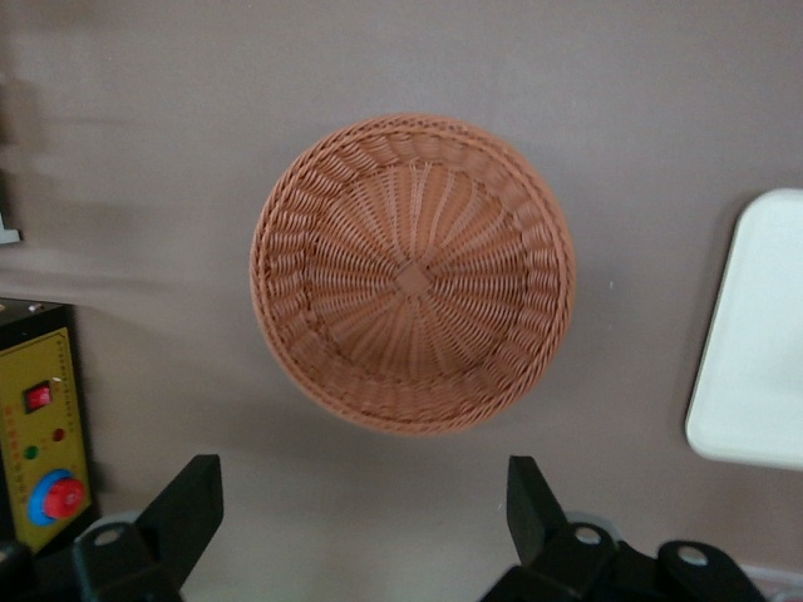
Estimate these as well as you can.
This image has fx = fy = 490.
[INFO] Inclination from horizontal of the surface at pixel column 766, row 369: 1 degree
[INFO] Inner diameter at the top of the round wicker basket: 27 cm
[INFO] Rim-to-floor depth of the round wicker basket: 4 cm
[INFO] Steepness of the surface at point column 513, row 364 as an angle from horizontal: 55 degrees
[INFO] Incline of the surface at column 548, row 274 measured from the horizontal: 55 degrees
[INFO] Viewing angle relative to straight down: 16 degrees
